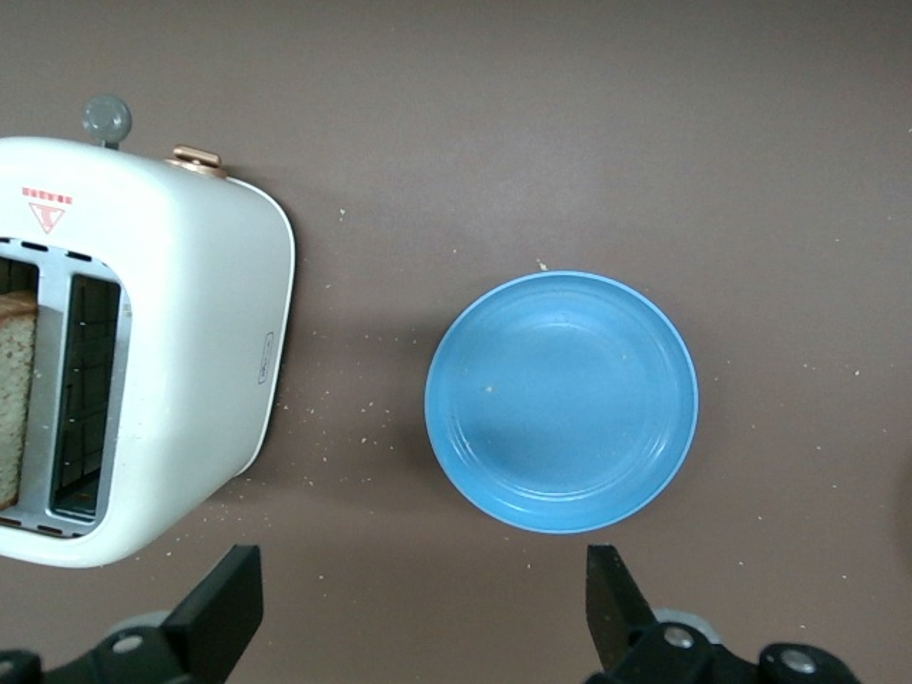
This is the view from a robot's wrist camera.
If a printed copy of the photo were rotated by 180 degrees once, where would the white toaster be, left or right? Return JSON.
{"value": "right"}
To approach the white toaster from its side facing toward the gripper, should you come in from the right or left, in the camera's view? Return JSON.
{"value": "right"}
